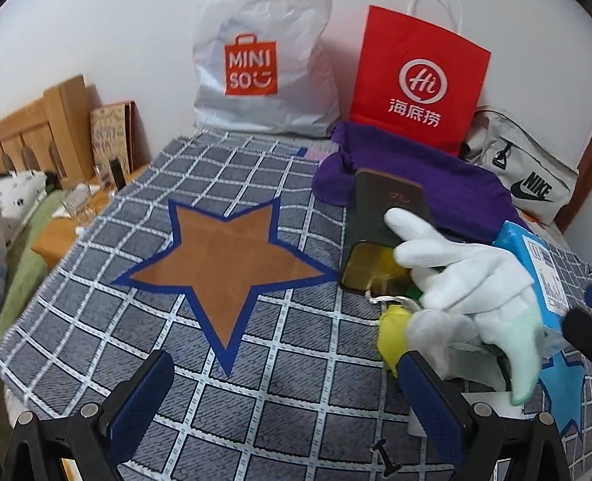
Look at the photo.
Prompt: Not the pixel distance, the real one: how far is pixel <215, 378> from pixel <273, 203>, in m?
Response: Close to 0.199 m.

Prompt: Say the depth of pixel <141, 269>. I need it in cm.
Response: It's roughly 21.2 cm from the lens.

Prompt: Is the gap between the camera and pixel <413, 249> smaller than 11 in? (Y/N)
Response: Y

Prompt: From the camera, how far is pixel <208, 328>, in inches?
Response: 7.4 in or so.

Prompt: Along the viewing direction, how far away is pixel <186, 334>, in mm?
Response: Roughly 181 mm.

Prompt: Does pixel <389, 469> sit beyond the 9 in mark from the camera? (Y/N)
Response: N

